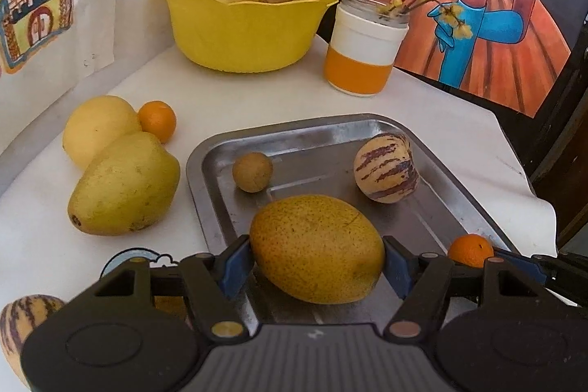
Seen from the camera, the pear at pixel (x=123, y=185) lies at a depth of 13 cm.
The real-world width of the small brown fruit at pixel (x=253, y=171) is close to 3 cm.
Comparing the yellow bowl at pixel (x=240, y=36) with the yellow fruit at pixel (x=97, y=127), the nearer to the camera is the yellow fruit.
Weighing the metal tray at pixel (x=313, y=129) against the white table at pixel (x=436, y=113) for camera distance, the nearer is the metal tray.
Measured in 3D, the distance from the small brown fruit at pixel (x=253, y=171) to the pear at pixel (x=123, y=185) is 8 cm.
